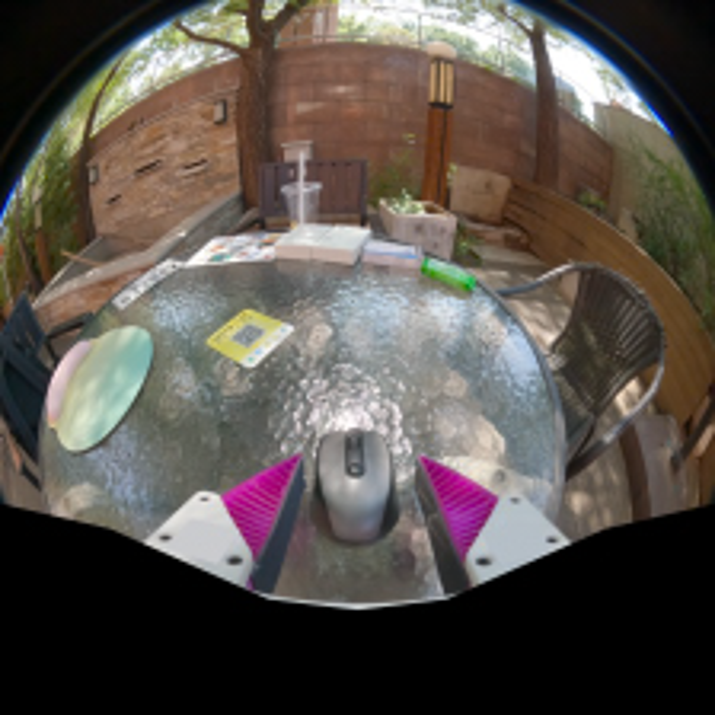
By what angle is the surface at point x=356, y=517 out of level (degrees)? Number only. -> 37
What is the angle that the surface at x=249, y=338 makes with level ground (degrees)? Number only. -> 2
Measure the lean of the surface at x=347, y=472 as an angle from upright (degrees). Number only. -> 77
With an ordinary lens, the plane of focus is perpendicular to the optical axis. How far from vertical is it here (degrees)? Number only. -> 45
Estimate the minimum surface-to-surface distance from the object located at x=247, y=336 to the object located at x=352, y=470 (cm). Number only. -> 14
